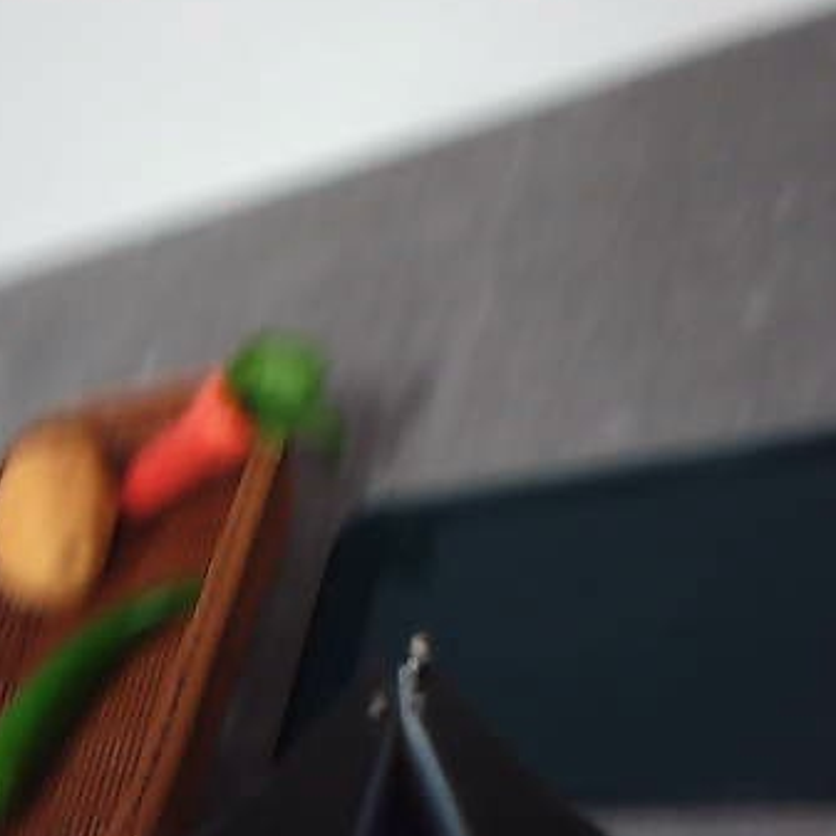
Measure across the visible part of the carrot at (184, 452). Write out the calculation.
True size ≈ 3.5 cm
Opposite edges: (162, 431), (210, 478)
Size in the image = sqrt((210 - 162)^2 + (478 - 431)^2) = 67 px
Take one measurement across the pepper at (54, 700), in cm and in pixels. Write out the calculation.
True size ≈ 3.0 cm
Opposite edges: (30, 680), (77, 720)
Size in the image = sqrt((77 - 30)^2 + (720 - 680)^2) = 62 px
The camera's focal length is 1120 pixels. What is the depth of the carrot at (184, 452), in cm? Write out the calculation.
Depth = focal length * true size / size in the image = 1120 * 3.5 / 67 = 58.5 cm
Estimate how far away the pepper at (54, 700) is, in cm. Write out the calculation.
Depth = focal length * true size / size in the image = 1120 * 3.0 / 62 = 54.2 cm
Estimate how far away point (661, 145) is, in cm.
64.9
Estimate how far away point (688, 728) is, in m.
0.397
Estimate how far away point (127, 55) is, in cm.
78.3
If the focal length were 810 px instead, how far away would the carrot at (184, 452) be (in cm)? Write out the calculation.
Depth = focal length * true size / size in the image = 810 * 3.5 / 67 = 42.3 cm
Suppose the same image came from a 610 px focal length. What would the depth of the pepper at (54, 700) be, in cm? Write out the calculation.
Depth = focal length * true size / size in the image = 610 * 3.0 / 62 = 29.5 cm
